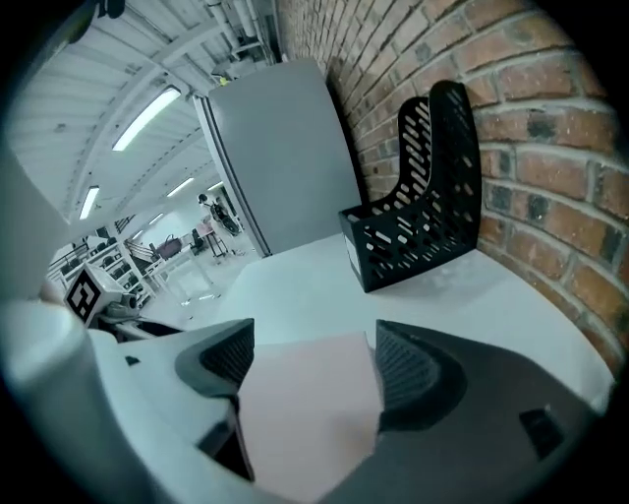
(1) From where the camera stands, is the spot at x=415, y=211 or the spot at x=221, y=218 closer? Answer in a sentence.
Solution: It's the spot at x=415, y=211.
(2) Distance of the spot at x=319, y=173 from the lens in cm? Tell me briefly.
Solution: Depth: 57.8 cm.
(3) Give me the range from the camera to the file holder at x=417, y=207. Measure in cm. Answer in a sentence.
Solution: It's roughly 18.1 cm from the lens.
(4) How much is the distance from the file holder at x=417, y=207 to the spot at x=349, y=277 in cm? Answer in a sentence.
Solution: It comes to 17.8 cm.
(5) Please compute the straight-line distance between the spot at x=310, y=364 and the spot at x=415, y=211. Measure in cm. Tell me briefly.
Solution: About 24.9 cm apart.
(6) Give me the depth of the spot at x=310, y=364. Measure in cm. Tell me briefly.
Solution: About 15.9 cm from the camera.
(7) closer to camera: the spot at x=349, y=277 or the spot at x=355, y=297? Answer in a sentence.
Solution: The spot at x=355, y=297 is closest.
